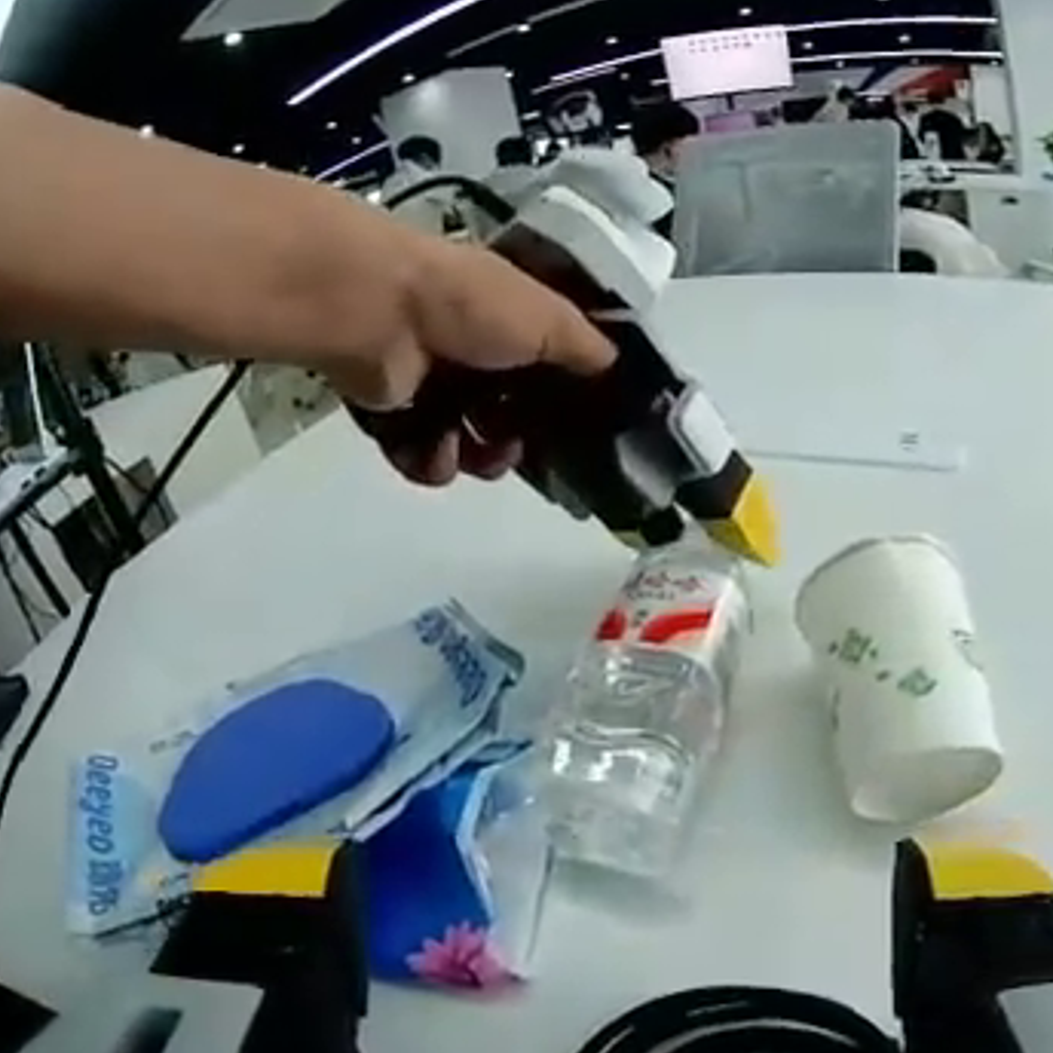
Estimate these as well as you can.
true width of the bottle at [632, 739]:
5.8 centimeters.
